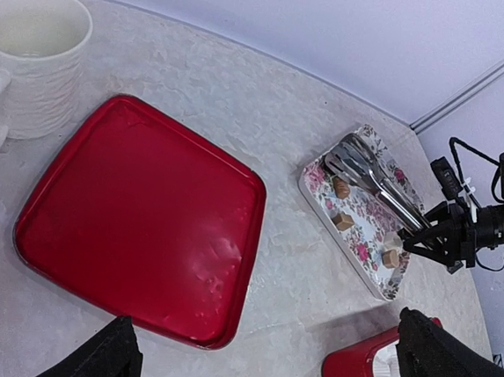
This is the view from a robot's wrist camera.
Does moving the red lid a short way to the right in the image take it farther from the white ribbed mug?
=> yes
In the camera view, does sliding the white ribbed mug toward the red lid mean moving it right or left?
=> right
